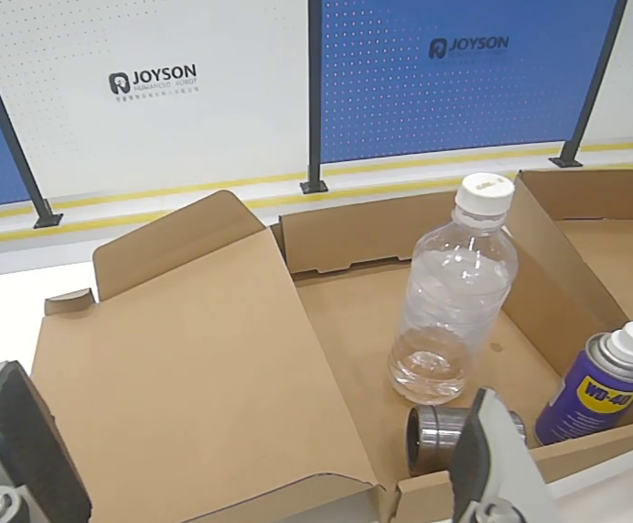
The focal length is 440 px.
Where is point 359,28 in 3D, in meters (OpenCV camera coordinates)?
(0.174, -0.998, 2.189)

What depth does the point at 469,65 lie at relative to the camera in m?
2.367

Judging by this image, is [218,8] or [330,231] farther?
[218,8]

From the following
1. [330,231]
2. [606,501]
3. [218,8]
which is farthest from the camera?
[218,8]

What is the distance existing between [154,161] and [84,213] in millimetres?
459

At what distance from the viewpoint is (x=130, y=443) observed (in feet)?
0.965

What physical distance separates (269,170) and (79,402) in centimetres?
218.4

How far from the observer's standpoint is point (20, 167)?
6.914 feet

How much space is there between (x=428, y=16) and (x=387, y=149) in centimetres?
58.4

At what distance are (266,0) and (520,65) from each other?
123.0 cm

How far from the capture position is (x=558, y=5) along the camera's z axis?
2.291 m

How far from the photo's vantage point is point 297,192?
2411 mm

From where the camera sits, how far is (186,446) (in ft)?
0.927

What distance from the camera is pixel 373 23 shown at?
7.176 feet

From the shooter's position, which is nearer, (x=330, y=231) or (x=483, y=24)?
(x=330, y=231)

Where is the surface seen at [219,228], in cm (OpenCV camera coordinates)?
(-10.0, -3.5, 46.8)

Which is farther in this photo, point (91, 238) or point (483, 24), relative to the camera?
point (483, 24)

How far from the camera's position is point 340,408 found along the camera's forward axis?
0.943 feet

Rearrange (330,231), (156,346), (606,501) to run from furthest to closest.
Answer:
(330,231) → (156,346) → (606,501)

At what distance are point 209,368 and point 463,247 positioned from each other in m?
0.202

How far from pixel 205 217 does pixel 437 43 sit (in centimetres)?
214.2

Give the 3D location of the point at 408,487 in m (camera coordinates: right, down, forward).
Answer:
(0.057, 0.133, 0.250)

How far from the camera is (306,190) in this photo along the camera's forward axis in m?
2.424
